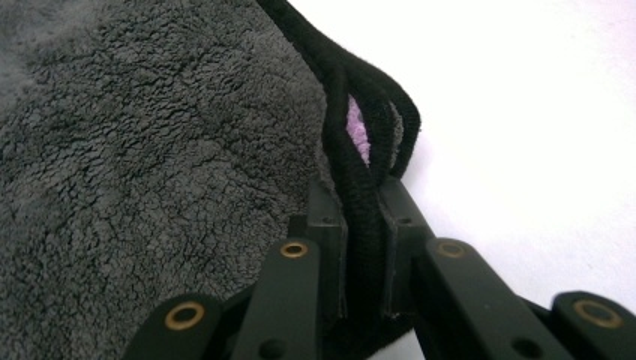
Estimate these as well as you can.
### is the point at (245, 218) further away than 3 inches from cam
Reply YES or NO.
YES

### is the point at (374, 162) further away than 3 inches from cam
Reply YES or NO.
YES

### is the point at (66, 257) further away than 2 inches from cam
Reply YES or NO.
YES

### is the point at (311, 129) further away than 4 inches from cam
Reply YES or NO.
YES

